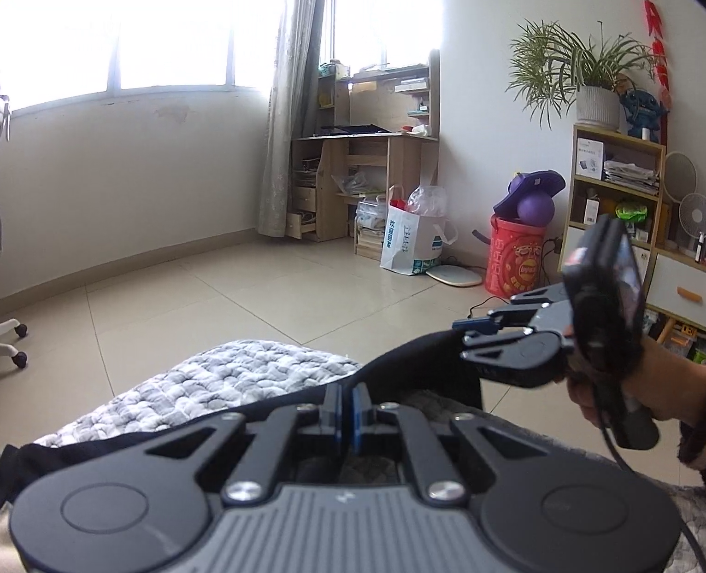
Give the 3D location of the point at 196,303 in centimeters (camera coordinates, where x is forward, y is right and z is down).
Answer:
(139.7, -68.4, 6.6)

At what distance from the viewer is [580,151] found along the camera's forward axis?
106.5 cm

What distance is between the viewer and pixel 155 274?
172.1 cm

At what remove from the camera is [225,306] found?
1380 mm

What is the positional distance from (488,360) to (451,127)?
1.802m

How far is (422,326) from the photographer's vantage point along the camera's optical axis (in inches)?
49.59

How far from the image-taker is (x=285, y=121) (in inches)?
80.82

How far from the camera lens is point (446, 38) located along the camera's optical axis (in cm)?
155.5

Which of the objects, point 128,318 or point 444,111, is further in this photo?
point 444,111

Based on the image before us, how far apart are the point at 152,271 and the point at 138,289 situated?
281 millimetres

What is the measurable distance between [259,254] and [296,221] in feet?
1.152

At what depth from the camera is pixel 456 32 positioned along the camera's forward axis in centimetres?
149.7

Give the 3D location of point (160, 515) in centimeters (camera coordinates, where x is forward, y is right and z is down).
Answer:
(4.5, -3.5, 4.1)

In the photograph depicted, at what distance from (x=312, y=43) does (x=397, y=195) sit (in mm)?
1405

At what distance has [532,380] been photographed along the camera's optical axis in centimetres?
19.8

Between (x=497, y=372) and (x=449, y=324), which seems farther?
(x=449, y=324)

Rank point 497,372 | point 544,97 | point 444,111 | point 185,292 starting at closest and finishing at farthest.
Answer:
point 497,372 → point 544,97 → point 185,292 → point 444,111

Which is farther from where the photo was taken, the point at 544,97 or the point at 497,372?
the point at 544,97

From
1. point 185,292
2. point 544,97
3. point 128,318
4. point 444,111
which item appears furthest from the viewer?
point 444,111

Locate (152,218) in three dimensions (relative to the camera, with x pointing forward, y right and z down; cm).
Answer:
(182.2, -121.2, -43.3)

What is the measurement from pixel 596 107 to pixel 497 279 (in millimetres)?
923

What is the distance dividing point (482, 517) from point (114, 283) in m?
2.064

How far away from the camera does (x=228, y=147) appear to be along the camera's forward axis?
204.9 centimetres
